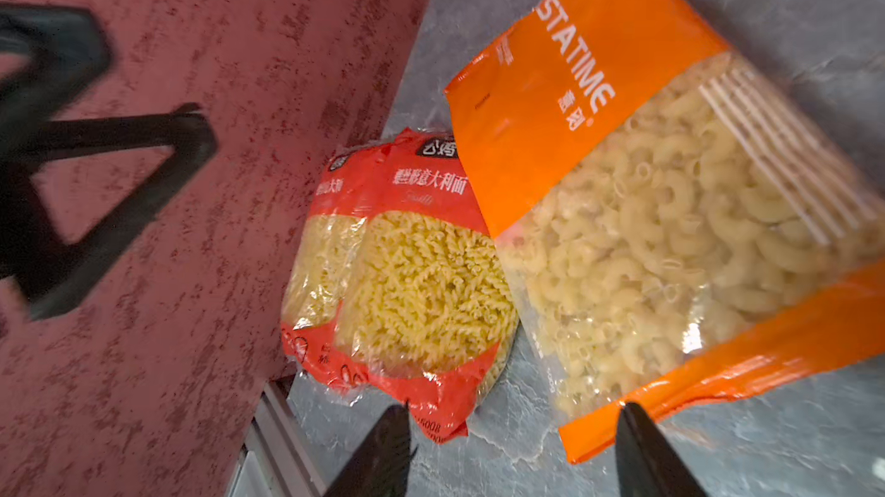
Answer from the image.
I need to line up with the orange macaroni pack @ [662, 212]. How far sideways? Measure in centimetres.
right: 7.8 cm
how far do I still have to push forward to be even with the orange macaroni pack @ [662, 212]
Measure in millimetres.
118 mm
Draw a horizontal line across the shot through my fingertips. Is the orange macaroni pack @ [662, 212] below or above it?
above
